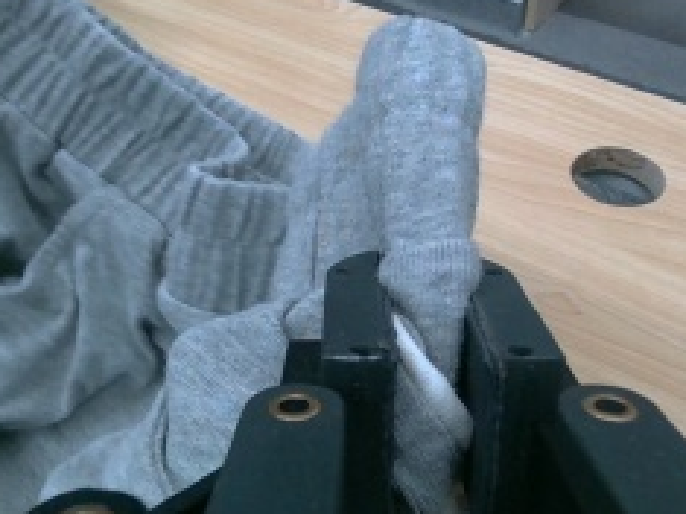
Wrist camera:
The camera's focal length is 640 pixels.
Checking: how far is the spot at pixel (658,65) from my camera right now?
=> around 1433 millimeters
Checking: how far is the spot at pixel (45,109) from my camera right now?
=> around 207 millimeters
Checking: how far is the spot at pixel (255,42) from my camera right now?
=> around 466 millimeters
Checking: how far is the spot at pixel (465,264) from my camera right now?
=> around 95 millimeters
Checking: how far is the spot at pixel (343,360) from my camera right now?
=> around 77 millimeters
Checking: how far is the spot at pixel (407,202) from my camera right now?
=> around 102 millimeters
